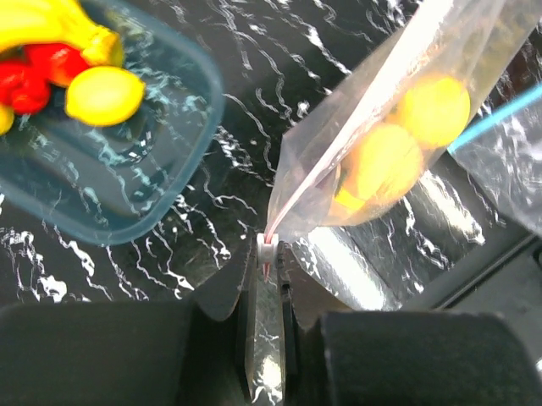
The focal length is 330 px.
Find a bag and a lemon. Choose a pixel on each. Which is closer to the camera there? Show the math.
Bag: at (500, 150), depth ~ 44.0 cm
Lemon: at (104, 95), depth ~ 37.8 cm
Comparison: 37.8 < 44.0
Answer: lemon
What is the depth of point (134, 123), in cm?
44.2
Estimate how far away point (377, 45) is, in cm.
45.3
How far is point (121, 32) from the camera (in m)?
0.45
